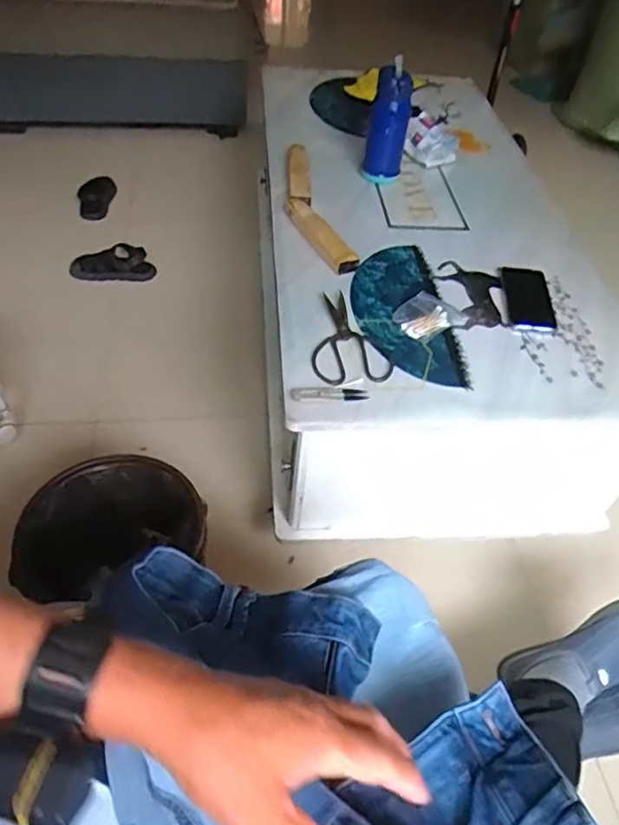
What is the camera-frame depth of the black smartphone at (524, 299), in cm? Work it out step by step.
Opposite edges: (521, 268), (534, 331)
True span across the view ≈ 10.8 cm
Span in pixels = √((534 − 521)² + (331 − 268)²) = 64 px
Focal length ≈ 590 px
Depth = focal length × true span / span in pixels = 590 × 10.8 / 64 = 99.6 cm
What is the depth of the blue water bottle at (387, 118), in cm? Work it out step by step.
Opposite edges: (402, 55), (377, 182)
True span across the view ≈ 25.5 cm
Span in pixels = √((402 − 377)² + (182 − 55)²) = 129 px
Depth = focal length × true span / span in pixels = 590 × 25.5 / 129 = 116.6 cm
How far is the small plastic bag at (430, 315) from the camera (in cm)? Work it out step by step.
Opposite edges: (411, 297), (461, 327)
True span across the view ≈ 9.2 cm
Span in pixels = √((461 − 411)² + (327 − 297)²) = 58 px
Depth = focal length × true span / span in pixels = 590 × 9.2 / 58 = 93.6 cm
